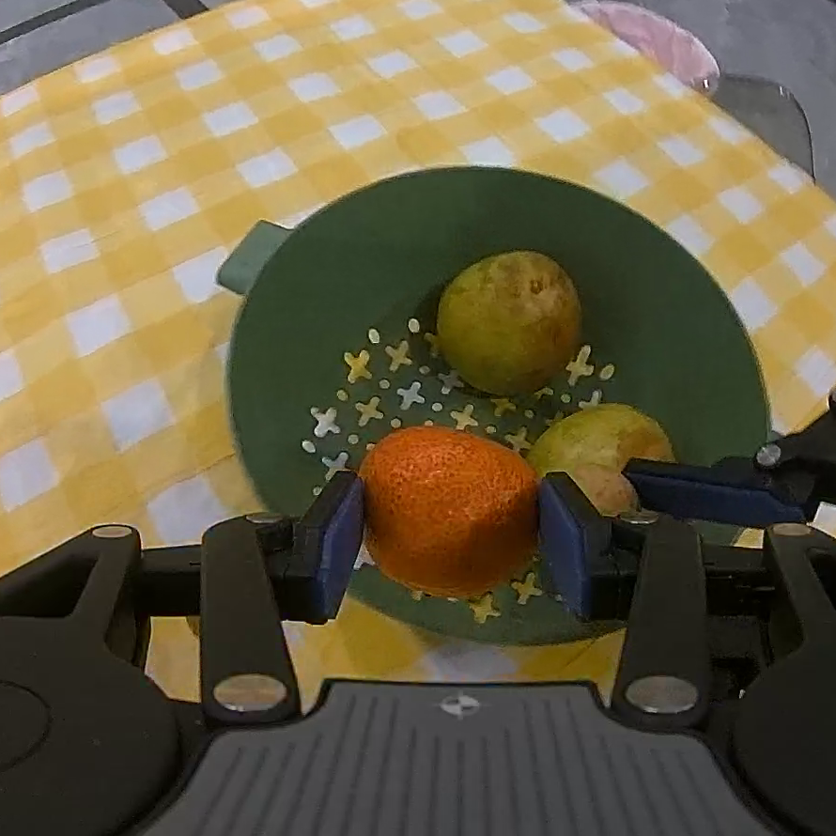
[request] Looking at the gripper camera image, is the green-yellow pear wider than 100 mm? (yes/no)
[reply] No
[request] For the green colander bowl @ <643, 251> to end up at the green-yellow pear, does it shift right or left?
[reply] left
